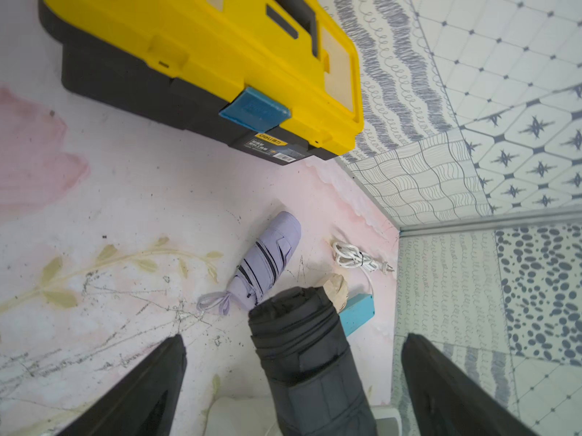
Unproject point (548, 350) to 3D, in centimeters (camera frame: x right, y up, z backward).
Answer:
(59.4, -28.5, -56.3)

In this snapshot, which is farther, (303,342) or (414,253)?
(414,253)

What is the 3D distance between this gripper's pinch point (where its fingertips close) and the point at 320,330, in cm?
5.9

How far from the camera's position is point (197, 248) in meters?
0.349

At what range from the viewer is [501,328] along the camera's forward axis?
634mm

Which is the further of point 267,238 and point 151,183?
point 267,238

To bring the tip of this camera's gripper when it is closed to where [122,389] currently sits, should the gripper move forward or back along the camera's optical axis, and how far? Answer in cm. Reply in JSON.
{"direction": "back", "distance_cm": 2.5}

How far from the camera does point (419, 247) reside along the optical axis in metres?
0.880

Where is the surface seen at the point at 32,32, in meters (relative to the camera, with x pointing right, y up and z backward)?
(-0.268, 0.180, -0.253)

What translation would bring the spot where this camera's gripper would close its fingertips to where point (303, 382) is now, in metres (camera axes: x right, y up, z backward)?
(0.006, -0.041, -0.048)

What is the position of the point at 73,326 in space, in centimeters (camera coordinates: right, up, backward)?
(-21.8, -10.2, -25.1)

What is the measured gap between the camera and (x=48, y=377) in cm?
23.5

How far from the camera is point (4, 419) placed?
214mm

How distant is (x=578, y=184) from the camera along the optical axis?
561 mm

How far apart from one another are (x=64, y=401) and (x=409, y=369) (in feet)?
1.045

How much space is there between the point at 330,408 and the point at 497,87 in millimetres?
550

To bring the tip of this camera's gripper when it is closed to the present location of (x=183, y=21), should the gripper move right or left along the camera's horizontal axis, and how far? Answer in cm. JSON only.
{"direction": "left", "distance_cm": 8.5}

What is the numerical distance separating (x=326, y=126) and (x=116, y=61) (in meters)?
0.236

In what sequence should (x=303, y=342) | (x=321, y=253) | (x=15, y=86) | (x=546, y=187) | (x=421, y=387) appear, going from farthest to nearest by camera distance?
(x=546, y=187), (x=321, y=253), (x=15, y=86), (x=303, y=342), (x=421, y=387)

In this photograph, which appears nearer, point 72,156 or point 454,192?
point 72,156

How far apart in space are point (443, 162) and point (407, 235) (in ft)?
1.209

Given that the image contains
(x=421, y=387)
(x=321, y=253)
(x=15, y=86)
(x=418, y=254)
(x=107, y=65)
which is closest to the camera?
(x=421, y=387)

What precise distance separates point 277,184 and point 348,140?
0.531 feet

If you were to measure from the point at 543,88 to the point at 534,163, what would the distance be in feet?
0.652

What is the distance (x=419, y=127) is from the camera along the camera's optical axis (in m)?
0.535

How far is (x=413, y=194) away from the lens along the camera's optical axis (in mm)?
736

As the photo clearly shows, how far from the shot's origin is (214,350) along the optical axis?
13.70 inches
